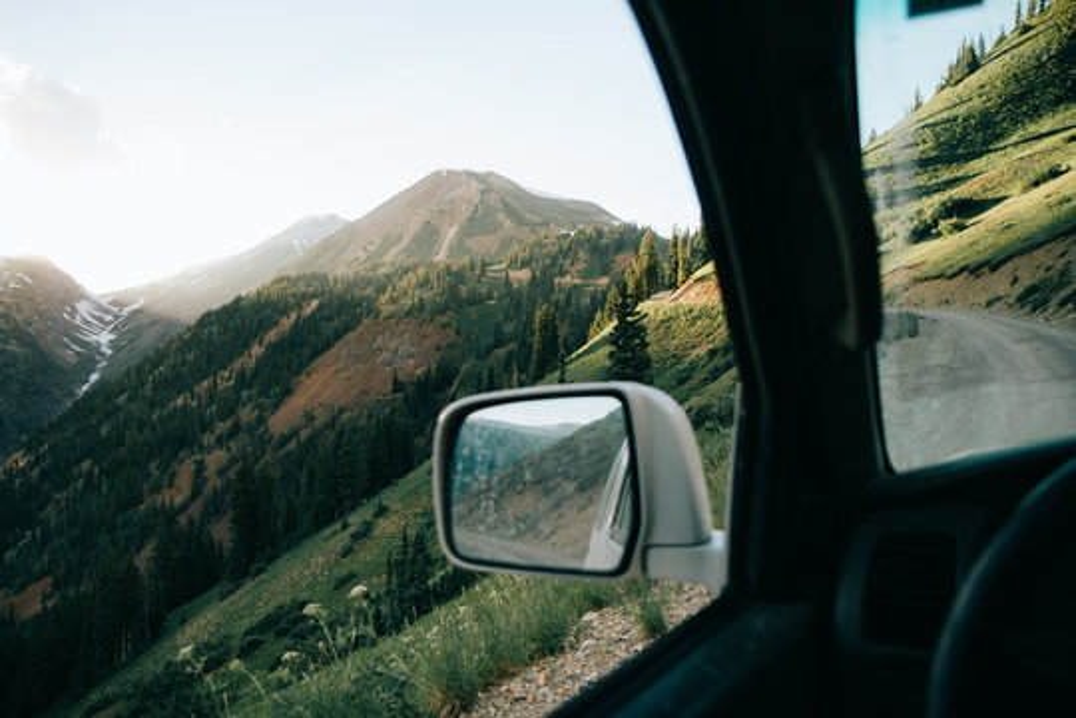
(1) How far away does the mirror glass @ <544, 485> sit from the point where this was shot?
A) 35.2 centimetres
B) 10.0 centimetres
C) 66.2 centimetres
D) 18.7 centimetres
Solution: C)
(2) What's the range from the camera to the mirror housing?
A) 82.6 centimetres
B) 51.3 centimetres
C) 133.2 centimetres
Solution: B)
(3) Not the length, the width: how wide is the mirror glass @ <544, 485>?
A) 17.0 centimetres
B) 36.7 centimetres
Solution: A)
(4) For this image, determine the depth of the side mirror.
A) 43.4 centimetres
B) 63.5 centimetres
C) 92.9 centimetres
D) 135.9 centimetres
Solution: B)
